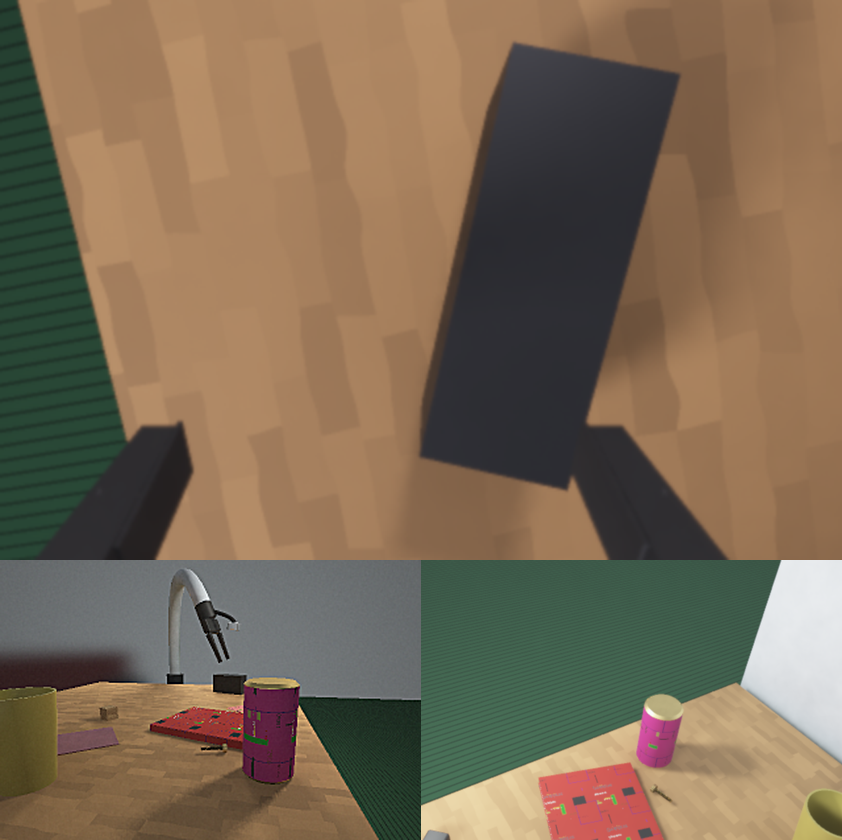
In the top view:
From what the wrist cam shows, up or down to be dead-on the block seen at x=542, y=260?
up

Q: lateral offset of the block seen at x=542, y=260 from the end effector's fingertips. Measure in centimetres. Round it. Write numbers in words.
four centimetres right

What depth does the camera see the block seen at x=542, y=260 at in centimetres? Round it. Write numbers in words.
fifteen centimetres

